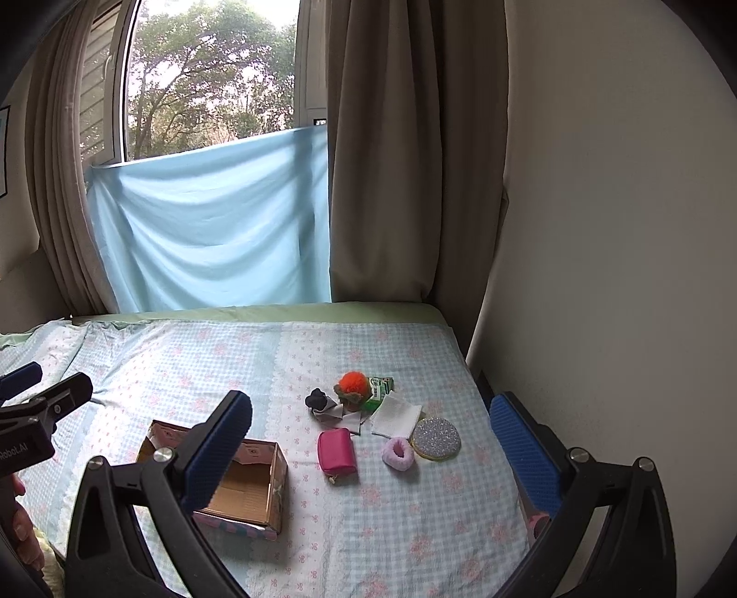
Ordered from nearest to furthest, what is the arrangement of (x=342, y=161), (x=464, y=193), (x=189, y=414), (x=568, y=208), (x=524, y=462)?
(x=524, y=462), (x=568, y=208), (x=189, y=414), (x=342, y=161), (x=464, y=193)

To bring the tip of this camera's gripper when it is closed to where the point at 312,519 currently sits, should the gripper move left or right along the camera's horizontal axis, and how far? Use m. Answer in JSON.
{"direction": "left", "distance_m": 0.110}

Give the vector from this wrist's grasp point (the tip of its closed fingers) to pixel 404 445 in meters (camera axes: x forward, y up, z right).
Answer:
(0.402, -0.230, 0.070)

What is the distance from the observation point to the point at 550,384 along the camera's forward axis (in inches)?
23.74

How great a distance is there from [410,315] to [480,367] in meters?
0.349

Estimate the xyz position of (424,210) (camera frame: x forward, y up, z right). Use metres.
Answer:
(0.828, 0.324, 0.171)

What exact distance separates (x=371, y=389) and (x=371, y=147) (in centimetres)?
67.6

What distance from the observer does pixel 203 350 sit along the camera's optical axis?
0.790m

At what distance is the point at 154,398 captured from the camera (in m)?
0.616

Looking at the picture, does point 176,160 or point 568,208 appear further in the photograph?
point 176,160

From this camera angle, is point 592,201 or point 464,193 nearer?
point 592,201

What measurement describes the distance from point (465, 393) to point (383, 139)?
0.738m

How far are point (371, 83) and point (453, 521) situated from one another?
3.572ft

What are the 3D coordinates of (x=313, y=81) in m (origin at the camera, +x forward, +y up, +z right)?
(0.751, 0.849, -0.204)

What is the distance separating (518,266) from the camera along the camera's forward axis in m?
0.748

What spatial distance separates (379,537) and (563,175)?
0.872 m

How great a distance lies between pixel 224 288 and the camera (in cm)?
117.6

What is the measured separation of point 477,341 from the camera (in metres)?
1.042

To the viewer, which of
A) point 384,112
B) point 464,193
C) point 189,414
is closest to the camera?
point 189,414

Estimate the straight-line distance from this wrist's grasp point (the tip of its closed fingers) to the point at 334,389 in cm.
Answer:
55.8

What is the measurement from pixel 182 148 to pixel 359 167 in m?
0.774

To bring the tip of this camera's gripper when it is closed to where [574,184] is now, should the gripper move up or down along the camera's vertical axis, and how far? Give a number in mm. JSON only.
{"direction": "up", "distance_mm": 334}

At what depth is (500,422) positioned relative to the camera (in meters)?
0.104

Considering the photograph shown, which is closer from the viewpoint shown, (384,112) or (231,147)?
(384,112)

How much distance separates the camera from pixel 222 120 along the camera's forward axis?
792 millimetres

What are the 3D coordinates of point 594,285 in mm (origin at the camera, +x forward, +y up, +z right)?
(455, 61, 475)

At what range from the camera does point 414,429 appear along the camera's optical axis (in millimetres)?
605
